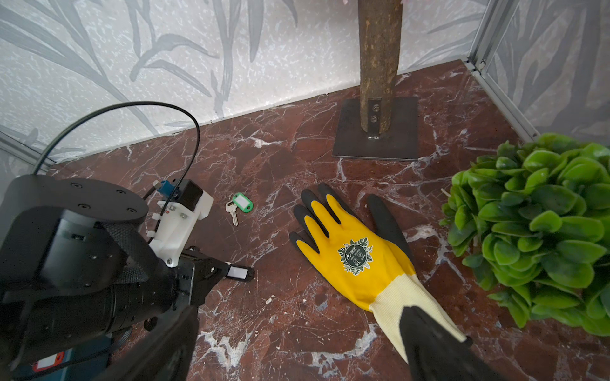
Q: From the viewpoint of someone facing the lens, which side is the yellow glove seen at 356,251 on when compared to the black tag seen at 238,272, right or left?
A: left
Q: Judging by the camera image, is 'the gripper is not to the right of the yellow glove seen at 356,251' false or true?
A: true
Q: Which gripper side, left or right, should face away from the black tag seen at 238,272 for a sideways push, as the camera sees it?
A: right
